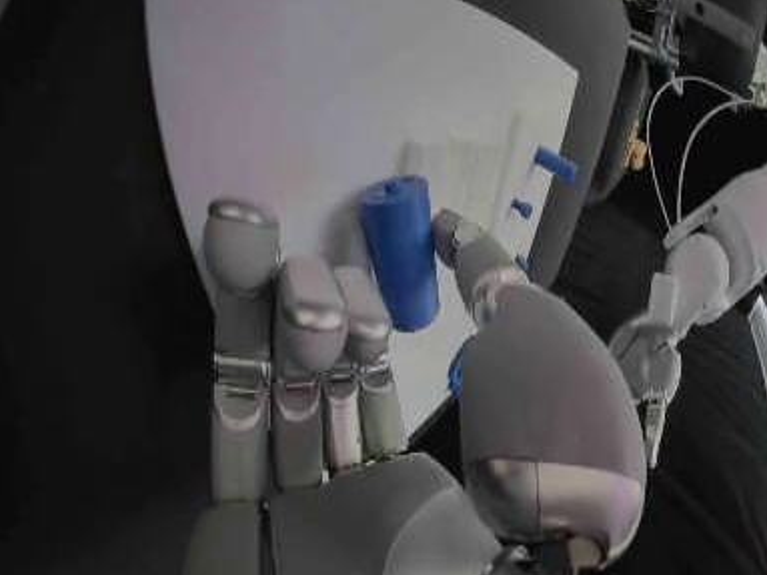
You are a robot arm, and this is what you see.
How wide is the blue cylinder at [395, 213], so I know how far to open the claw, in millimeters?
33 millimeters
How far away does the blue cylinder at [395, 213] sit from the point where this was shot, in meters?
0.128 meters
